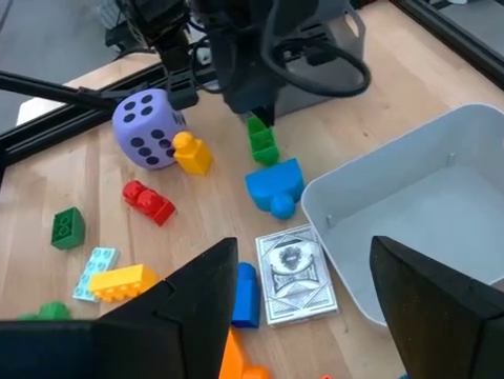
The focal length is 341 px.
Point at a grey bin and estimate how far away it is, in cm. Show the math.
Position in the image: (479, 111)
Edges: (418, 128), (495, 282)
Size in pixels = √((495 − 418)² + (282 − 128)²) = 172 px
Actual size ≈ 15.0 cm
Distance = focal length × actual size / size in pixels = 341 × 15.0 / 172 = 29.7 cm
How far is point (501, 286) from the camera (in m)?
0.290
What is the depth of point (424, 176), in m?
0.361
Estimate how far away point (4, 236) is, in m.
0.493
